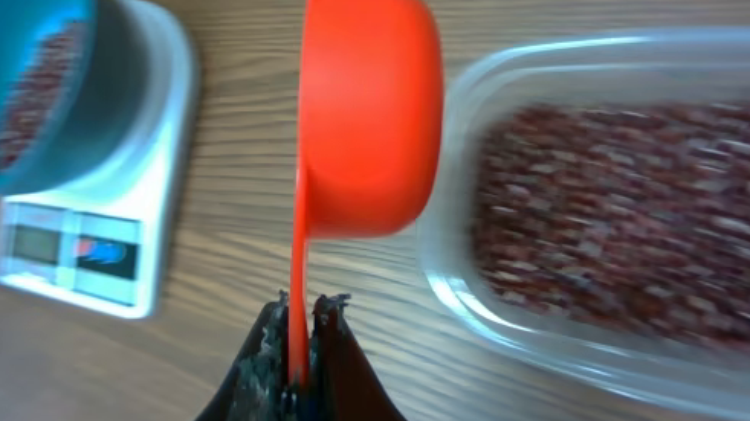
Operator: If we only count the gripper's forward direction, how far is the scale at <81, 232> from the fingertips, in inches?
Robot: 8.4 in.
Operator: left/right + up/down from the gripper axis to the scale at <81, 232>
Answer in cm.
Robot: Left 16.2 cm; down 12.4 cm.
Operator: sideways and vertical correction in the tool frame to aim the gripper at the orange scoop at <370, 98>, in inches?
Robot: Right 0.4 in; up 1.6 in.
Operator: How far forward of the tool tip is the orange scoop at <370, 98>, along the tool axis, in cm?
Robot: 1.7 cm.
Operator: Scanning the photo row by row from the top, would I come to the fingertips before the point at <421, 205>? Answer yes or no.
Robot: No.
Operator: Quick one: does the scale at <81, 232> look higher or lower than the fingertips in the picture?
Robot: Higher.
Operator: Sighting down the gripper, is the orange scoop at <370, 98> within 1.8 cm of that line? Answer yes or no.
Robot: No.
